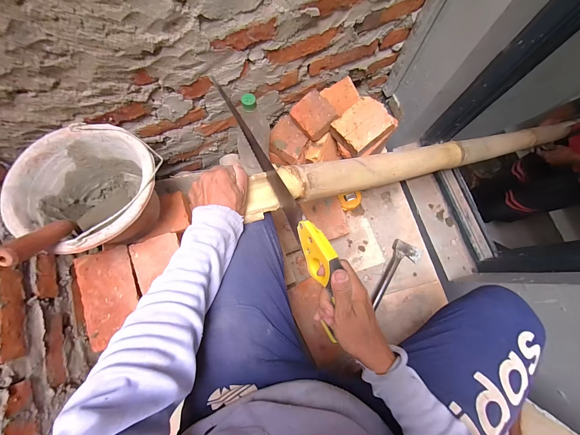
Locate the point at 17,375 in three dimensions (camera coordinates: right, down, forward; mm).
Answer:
(-460, 266, 440)

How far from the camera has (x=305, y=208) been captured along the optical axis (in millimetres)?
678

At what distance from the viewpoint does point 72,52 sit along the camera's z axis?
402mm

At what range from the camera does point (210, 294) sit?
1.202 feet

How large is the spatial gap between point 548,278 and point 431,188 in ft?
1.337

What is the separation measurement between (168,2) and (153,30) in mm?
52

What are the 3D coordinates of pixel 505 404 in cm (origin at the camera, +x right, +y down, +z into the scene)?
(29.5, 25.5, 35.7)

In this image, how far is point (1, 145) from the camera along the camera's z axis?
51.1cm

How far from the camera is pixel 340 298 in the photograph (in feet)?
1.066

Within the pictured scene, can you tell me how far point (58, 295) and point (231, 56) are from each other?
2.027 feet

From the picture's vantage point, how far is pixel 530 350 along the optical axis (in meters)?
0.379

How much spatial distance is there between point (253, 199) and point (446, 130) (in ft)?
2.293

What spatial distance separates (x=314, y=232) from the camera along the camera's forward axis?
36.0 centimetres

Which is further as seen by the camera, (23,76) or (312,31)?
(312,31)

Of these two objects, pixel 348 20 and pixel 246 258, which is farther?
pixel 348 20

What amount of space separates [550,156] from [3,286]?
1618mm

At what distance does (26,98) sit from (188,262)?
427 mm

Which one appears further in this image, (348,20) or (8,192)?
(348,20)

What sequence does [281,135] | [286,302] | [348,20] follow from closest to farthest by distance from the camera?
[286,302], [348,20], [281,135]

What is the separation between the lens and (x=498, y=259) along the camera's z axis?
2.613 ft

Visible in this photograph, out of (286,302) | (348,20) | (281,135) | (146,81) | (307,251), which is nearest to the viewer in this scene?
(307,251)

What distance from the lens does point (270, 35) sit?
1.668ft

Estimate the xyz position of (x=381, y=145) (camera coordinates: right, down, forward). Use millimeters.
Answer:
(229, -180, 656)
